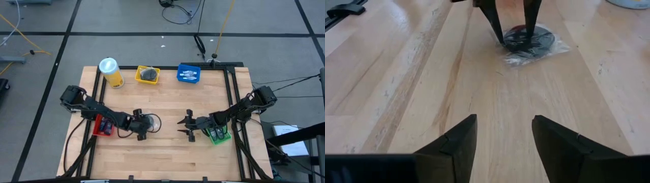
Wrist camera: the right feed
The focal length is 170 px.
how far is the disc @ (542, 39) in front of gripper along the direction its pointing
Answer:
20.0 cm.
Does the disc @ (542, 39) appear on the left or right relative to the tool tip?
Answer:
Right.
